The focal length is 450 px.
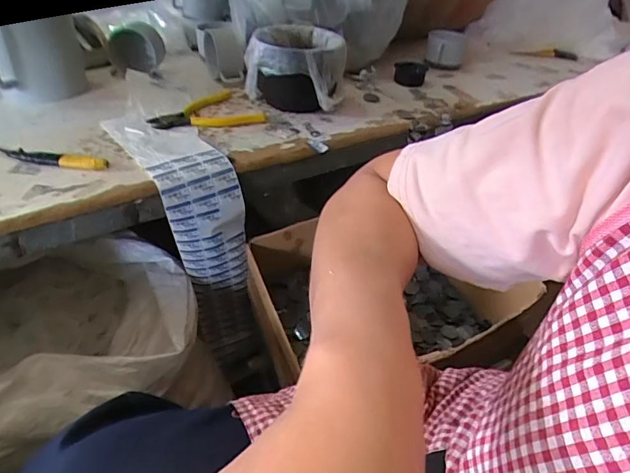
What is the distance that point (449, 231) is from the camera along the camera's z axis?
0.297m

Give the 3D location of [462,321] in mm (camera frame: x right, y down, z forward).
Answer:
(287, 164, 871)

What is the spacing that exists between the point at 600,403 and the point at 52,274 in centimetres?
75.4

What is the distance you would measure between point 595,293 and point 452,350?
16.89 inches

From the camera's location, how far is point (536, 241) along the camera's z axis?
0.846ft

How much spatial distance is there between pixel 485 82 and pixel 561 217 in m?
0.827

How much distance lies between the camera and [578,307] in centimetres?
22.3

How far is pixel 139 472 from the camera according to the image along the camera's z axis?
0.344 m

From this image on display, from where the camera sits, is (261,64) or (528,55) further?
(528,55)

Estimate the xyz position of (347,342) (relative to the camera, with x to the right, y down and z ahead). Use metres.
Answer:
(0.015, 0.048, 0.205)

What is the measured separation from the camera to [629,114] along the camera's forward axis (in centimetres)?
20.6

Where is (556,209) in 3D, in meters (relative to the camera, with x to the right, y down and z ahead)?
(0.130, -0.014, 0.241)

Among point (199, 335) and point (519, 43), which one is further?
point (519, 43)

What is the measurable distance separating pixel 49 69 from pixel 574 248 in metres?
0.807

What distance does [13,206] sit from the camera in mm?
510

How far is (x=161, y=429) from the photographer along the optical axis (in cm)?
37.6

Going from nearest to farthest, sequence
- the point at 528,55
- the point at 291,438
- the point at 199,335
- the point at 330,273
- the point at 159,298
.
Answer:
1. the point at 291,438
2. the point at 330,273
3. the point at 159,298
4. the point at 199,335
5. the point at 528,55

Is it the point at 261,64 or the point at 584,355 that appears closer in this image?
the point at 584,355

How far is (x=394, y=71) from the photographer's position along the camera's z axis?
3.050 feet

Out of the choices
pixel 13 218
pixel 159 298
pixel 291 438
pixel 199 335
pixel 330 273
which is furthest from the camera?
pixel 199 335

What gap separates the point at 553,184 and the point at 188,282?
23.12 inches

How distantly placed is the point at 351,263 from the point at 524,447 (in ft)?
0.420

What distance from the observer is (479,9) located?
118.3 centimetres
